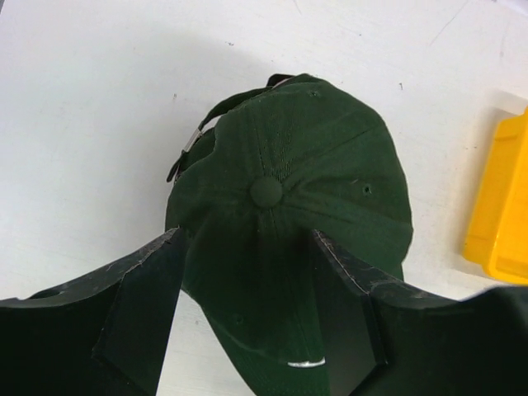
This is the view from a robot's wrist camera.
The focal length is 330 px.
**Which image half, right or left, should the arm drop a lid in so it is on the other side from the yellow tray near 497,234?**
Left

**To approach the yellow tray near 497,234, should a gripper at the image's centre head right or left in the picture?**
Right

